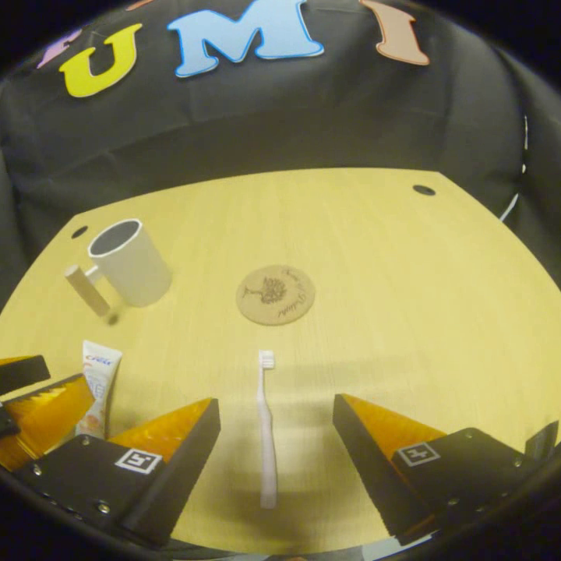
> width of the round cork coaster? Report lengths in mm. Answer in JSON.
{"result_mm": 92}
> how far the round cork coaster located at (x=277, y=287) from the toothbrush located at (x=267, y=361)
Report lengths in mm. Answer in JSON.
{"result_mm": 109}
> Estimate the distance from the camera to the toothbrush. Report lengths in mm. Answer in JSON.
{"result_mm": 246}
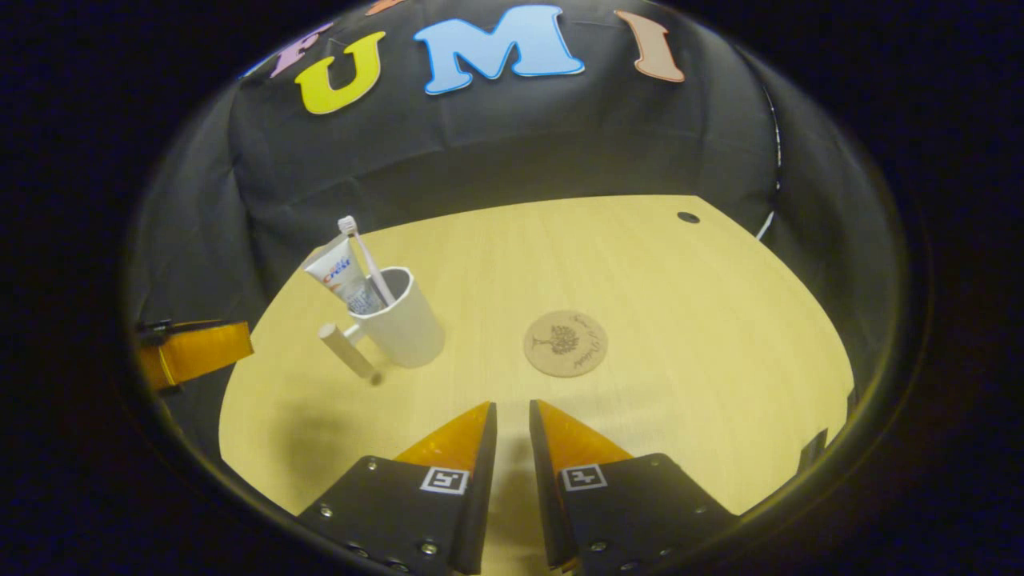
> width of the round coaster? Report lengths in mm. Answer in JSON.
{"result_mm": 91}
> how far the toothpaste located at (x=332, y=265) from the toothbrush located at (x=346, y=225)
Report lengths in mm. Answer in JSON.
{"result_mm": 61}
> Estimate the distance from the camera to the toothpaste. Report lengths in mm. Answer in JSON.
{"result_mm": 162}
